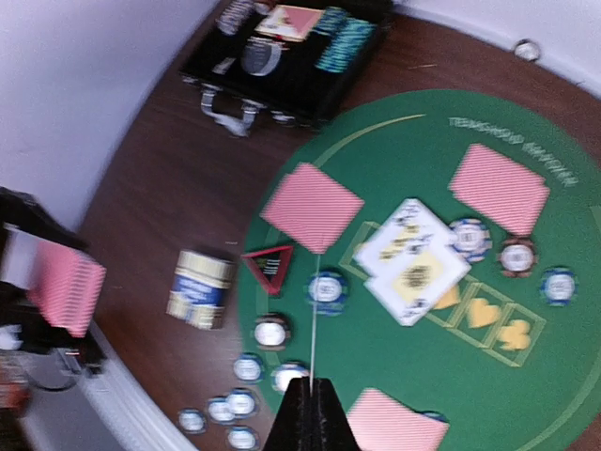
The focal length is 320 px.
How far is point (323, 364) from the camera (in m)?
0.321
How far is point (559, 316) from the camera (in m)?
0.258
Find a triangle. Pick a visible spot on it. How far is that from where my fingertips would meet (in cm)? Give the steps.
Where the fingertips would meet: at (310, 393), depth ≈ 9.2 cm
Triangle: at (268, 265), depth ≈ 36.1 cm
Ahead = object depth − fingertip depth = 36.1 − 9.2 = 26.9 cm
Right of the fingertips ≈ -4.4 cm
Down from the fingertips ≈ -0.6 cm
Total distance = √(ahead² + right² + down²) = √(26.9² + (-4.4)² + (-0.6)²) = 27.3 cm
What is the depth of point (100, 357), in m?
0.409
